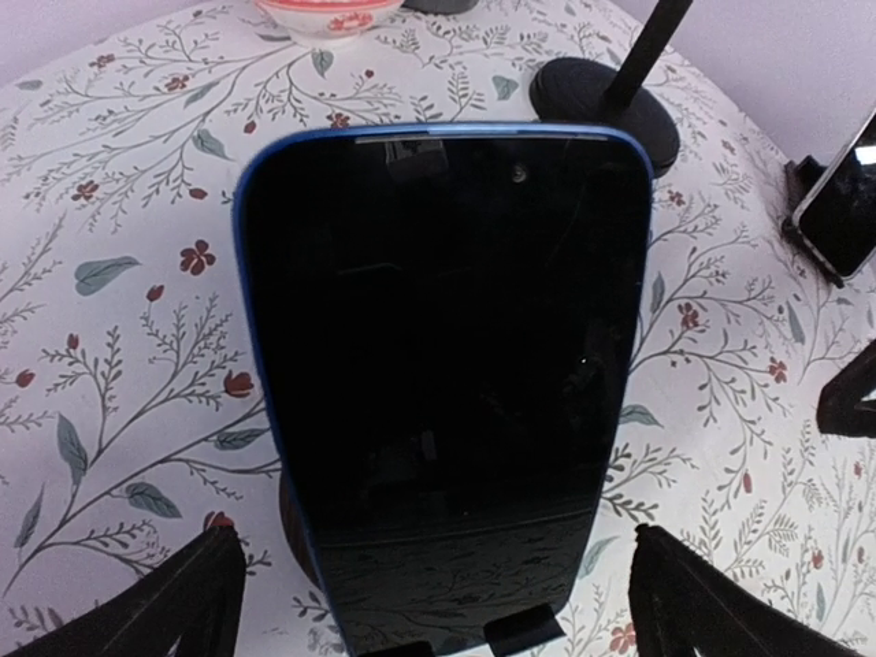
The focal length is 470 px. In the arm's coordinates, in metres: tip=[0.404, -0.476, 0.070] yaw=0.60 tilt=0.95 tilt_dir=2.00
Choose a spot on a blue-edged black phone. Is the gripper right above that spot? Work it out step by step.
Blue-edged black phone: pixel (445, 370)
Going straight down, the gripper lands at: (434, 558)
Error right in the picture ≈ -0.006 m (measured parallel to the ground, though from here the point appears right of the landing spot)
Error up in the picture ≈ 0.032 m
Picture right, in the arm's axes = (cos(yaw), sin(yaw)) = (cos(0.60), sin(0.60)) = (0.825, 0.565)
Picture up, in the arm's axes = (-sin(yaw), cos(yaw)) = (-0.565, 0.825)
Move = error right × picture right + error up × picture up = -0.006 × (0.825, 0.565) + 0.032 × (-0.565, 0.825) = (-0.023, 0.023) m
New position = tip + move = (0.404, -0.476) + (-0.023, 0.023) = (0.381, -0.453) m
Distance to move = √((-0.023)² + 0.023²) = 0.033 m
Lined up (within 0.02 m)? 0.033 ≥ 0.02, so no
